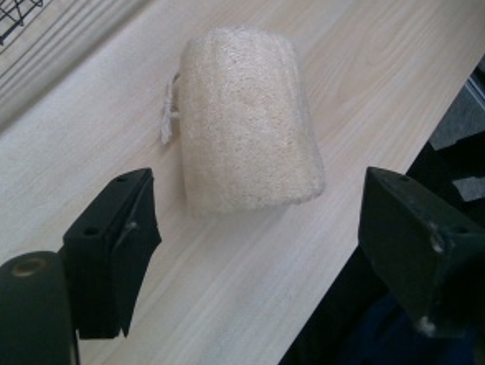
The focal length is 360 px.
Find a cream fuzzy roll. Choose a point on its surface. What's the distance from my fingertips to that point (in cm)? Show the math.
Where the fingertips would meet: at (255, 194), depth ≈ 11.4 cm
Cream fuzzy roll: at (251, 159), depth ≈ 14.2 cm
Ahead = object depth - fingertip depth = 14.2 - 11.4 = 2.8 cm
Right of the fingertips ≈ 0.1 cm
Down from the fingertips ≈ -1.2 cm
Straight-line distance = sqrt(ahead^2 + right^2 + down^2) = sqrt(2.8^2 + 0.1^2 + (-1.2)^2) = 3.0 cm
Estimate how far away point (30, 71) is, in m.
0.17
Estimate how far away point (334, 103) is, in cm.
23.1
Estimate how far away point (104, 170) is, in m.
0.18
